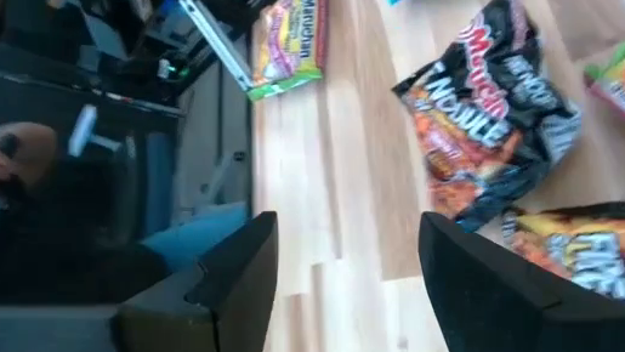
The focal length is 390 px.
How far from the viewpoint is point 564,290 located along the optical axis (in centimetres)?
6.4

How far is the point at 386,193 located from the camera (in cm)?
34.6

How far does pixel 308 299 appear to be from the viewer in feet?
1.294

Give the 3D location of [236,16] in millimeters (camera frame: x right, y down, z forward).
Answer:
(-113, -237, 574)

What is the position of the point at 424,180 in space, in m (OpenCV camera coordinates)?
(0.091, 0.003, 0.320)

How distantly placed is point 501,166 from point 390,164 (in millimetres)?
122

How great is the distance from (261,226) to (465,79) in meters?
0.212

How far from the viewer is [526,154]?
0.224m

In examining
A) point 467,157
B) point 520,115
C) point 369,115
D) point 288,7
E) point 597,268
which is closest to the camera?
point 597,268

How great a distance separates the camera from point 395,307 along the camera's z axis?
31.8 cm

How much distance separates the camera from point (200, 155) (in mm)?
2299

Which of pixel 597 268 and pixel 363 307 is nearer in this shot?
pixel 597 268

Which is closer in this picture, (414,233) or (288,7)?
(414,233)

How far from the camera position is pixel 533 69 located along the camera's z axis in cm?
22.8

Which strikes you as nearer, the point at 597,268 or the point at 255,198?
the point at 597,268

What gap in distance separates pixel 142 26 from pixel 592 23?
272 millimetres

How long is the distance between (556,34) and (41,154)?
2.263 ft

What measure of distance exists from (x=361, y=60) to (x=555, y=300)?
36.9 cm

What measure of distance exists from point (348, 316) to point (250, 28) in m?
0.443

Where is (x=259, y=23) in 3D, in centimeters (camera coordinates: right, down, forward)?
(-8.0, -22.9, 58.3)

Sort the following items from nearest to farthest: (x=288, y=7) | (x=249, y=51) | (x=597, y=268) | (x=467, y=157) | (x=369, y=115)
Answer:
(x=597, y=268) < (x=467, y=157) < (x=369, y=115) < (x=288, y=7) < (x=249, y=51)

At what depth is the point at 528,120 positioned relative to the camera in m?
0.222

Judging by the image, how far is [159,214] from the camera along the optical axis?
1339mm
